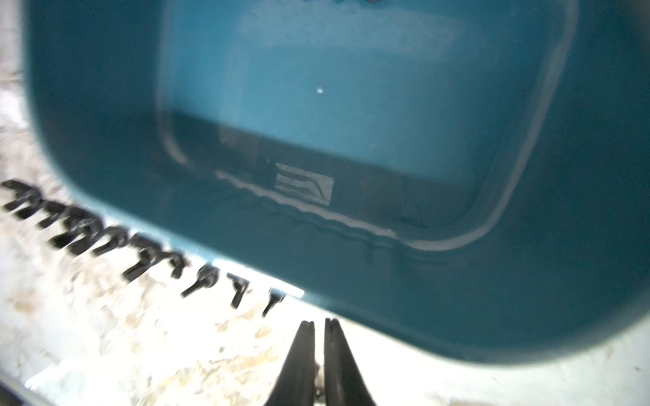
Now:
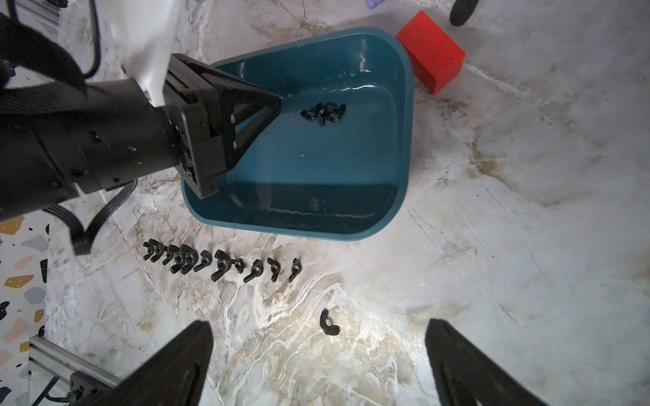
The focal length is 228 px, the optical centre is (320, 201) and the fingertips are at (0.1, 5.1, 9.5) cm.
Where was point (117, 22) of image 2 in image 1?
out of view
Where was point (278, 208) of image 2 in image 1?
[257, 186]
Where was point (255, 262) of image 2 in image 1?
[203, 268]
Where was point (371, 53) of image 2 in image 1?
out of view
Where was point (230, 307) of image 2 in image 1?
[158, 317]
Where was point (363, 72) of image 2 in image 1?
out of view
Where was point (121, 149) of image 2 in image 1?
out of view
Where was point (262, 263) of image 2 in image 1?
[217, 272]
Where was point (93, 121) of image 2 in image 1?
out of view
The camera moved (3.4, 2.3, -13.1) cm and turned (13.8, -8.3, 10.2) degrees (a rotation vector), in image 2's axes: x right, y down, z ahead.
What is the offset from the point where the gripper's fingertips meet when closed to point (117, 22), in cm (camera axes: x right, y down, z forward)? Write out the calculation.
Match in image 1: out of view, so can't triangulate
Estimated depth ≈ 12.1 cm
Right of the camera ≈ -10.8 cm
Down from the camera ≈ -8.9 cm
From the fingertips = (right, down, depth) − fingertips = (-10.8, -8.9, 12.1) − (0.1, 5.1, 9.5) = (-10.9, -14.0, 2.6) cm
Between the fingers? no
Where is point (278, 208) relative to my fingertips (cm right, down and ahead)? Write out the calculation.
Match in image 1: (257, 186)
Lens distortion: small
Without the rotation = (257, 186) rotated by (-13.8, 8.3, -10.2) degrees = (294, 249)
Disparity in y = 249 − 208 = 41 px
Pixels from centre = 249 − 201 = 48 px
Depth = (focal length × move down − pixels from centre × move ahead) ÷ disparity = (228 × 2.3 − 48 × (-13.1)) ÷ 41 = (524.4 − (-628.8)) ÷ 41 = 1153.2 ÷ 41 = 28.1 cm
Right of the camera = (x − centre x) × depth ÷ focal length = (278 − 320) × 28.1 ÷ 228 = -5.2 cm
Down from the camera = (y − centre y) × depth ÷ focal length = (208 − 201) × 28.1 ÷ 228 = 0.9 cm
From the fingertips = (right, down, depth) − fingertips = (-5.2, 0.9, 28.1) − (0.1, 5.1, 9.5) = (-5.3, -4.2, 18.6) cm
Between the fingers? no
